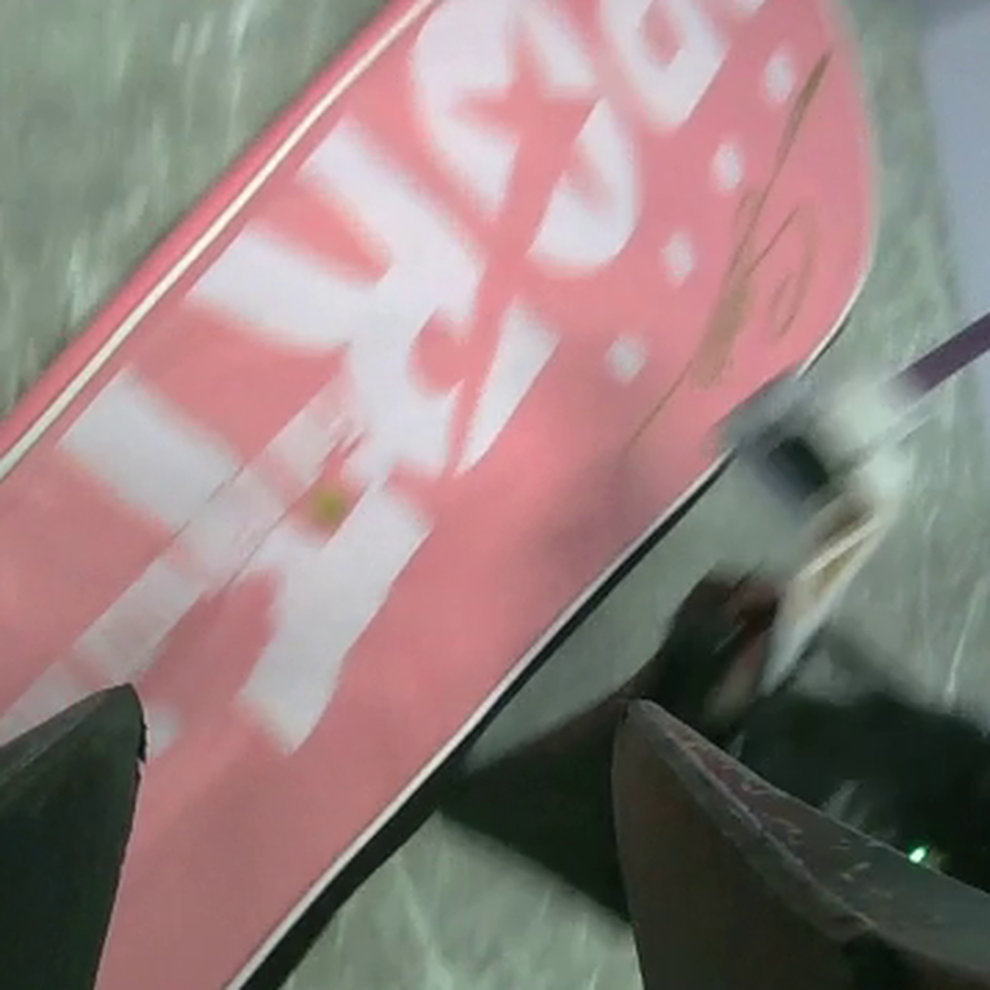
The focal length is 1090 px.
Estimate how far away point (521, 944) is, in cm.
38.3
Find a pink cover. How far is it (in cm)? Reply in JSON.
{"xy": [410, 385], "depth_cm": 33.3}
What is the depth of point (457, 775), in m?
0.343
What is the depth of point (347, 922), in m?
0.335
